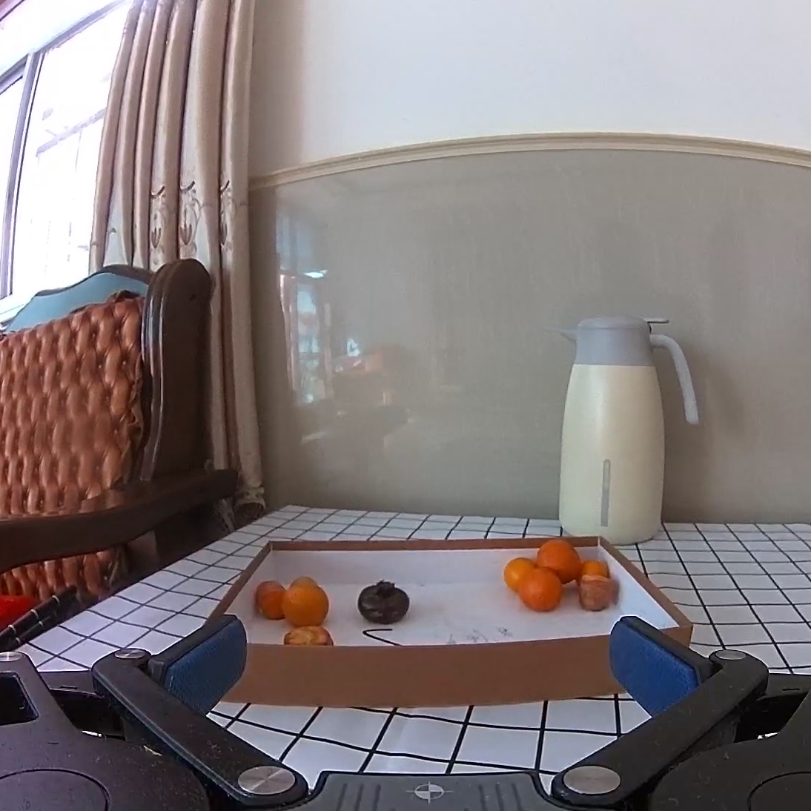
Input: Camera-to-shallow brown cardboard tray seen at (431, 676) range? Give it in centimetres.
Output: 33.8
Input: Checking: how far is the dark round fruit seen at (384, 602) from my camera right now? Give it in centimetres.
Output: 45.8
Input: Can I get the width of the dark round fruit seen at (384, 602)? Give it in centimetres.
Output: 4.2
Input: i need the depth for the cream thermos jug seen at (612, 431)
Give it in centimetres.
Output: 63.3
